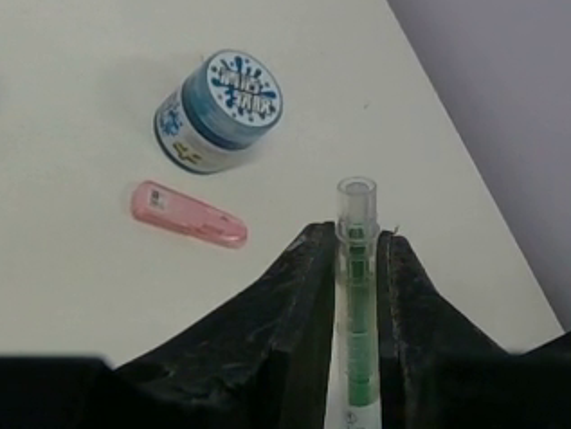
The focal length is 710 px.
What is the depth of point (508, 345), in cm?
67.5
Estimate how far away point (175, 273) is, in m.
0.464
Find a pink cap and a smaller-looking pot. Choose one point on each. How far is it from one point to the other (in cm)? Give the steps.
Pink cap: at (188, 215), depth ≈ 47.7 cm
Smaller-looking pot: at (218, 109), depth ≈ 46.1 cm
Gap in the image plane ≈ 7.4 cm
Depth gap = 47.7 - 46.1 = 1.6 cm
Total distance = sqrt(gap in the image plane^2 + depth gap^2) = sqrt(7.4^2 + 1.6^2) = 7.6 cm
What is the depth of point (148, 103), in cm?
51.0
